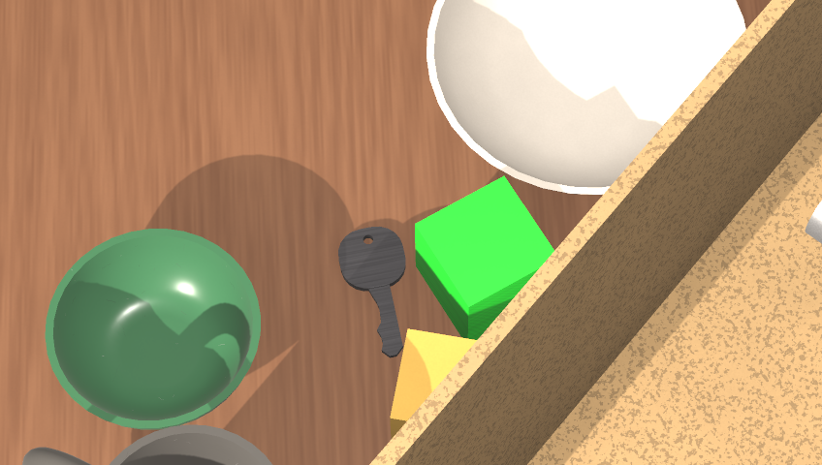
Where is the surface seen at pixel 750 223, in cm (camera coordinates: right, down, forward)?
(13.3, -0.4, 92.0)

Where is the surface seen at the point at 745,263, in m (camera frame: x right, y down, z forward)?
(0.130, 0.012, 0.913)

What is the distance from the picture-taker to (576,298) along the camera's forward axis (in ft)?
2.535

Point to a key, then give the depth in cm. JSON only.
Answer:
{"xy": [376, 275], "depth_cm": 91.2}

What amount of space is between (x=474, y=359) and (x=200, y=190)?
0.800 ft

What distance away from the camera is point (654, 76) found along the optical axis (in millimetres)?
946

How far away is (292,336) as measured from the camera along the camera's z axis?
2.971ft

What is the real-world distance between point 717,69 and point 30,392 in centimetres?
30.4

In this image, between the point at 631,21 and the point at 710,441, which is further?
the point at 631,21

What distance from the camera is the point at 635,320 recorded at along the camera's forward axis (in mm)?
882

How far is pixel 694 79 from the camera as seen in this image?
93.9 cm

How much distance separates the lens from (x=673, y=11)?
95.1 cm

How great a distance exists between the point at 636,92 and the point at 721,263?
8.1cm

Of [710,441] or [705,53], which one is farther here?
[705,53]

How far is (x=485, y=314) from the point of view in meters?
0.883

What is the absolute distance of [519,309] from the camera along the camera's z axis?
72.5 cm

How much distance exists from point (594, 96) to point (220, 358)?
0.609 ft

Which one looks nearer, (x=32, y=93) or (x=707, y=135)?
(x=707, y=135)
